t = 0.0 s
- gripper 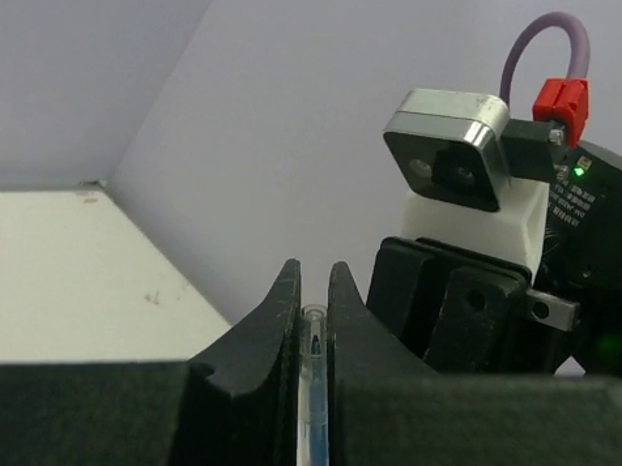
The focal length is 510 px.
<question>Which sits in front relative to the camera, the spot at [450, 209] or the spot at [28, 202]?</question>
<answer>the spot at [450, 209]</answer>
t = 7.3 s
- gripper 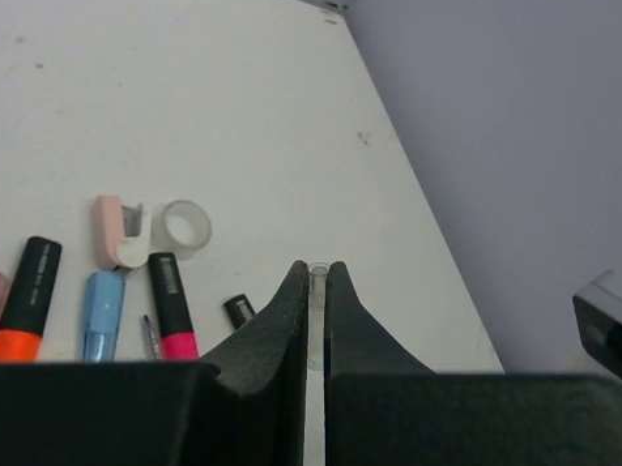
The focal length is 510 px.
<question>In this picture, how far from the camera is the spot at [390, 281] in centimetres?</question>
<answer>64.9cm</answer>
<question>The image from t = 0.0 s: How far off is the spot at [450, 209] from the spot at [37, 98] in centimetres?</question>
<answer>73.2cm</answer>
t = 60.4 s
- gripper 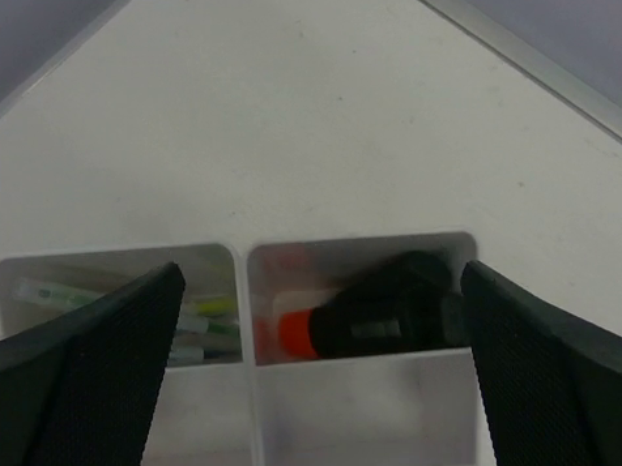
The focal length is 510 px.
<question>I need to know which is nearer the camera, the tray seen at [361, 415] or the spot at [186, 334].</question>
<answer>the spot at [186, 334]</answer>
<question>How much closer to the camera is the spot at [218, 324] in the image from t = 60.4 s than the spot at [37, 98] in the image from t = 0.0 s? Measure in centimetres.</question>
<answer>46.0cm</answer>
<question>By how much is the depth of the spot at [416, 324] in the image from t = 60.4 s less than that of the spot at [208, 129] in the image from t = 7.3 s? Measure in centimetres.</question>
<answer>32.3cm</answer>
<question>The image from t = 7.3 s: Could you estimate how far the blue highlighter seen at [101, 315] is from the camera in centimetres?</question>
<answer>38.4cm</answer>
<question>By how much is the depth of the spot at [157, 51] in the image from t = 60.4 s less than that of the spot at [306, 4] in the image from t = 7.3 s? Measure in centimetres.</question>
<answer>43.9cm</answer>
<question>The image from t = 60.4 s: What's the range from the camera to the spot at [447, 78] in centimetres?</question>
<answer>36.6cm</answer>
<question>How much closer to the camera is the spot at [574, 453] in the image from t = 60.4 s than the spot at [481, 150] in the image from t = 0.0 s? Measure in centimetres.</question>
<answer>8.5cm</answer>
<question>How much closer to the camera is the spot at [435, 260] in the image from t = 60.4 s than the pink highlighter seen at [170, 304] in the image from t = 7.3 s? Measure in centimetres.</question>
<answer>19.3cm</answer>
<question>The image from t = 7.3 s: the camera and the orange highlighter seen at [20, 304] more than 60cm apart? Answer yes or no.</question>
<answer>no</answer>
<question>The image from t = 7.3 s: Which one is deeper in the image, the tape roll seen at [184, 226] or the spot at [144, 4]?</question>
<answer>the spot at [144, 4]</answer>
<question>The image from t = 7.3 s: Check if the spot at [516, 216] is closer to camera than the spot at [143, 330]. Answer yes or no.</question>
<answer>no</answer>
